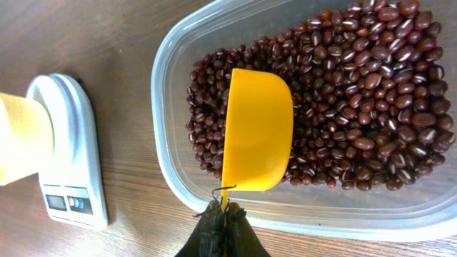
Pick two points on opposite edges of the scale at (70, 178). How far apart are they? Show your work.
Real size ≈ 21.8 cm
Opposite edges: (54, 74), (78, 225)
Size in pixels = √((78 - 54)² + (225 - 74)²) = 153 px
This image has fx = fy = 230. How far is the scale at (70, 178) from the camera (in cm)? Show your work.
Distance = focal length · real size / size in pixels = 230 · 21.8 / 153 = 32.8 cm
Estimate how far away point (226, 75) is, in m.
0.150
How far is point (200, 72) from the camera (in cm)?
15.9
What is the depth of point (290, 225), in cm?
10.7
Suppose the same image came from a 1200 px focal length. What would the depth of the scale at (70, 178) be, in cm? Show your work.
Distance = focal length · real size / size in pixels = 1200 · 21.8 / 153 = 171.0 cm
